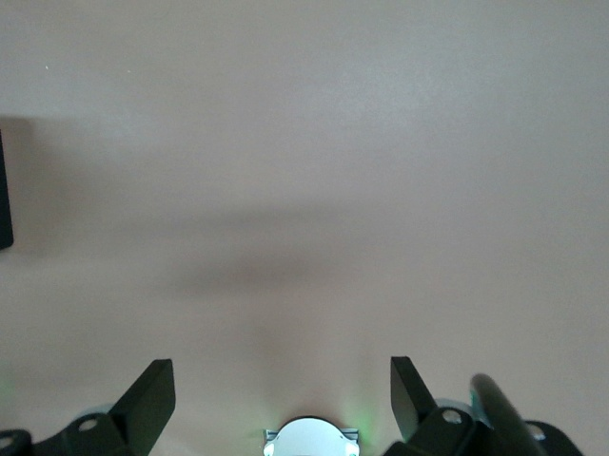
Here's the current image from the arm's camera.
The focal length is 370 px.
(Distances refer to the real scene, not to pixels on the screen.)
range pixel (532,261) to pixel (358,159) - 34.5 centimeters.
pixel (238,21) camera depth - 57.3 centimeters.
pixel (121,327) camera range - 71.9 centimeters.
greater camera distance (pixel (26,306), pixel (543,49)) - Pixel (26,306).
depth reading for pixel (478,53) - 55.6 centimeters.
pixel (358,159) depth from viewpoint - 60.7 centimeters.
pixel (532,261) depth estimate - 62.2 centimeters.
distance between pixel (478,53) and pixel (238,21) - 37.3 centimeters.
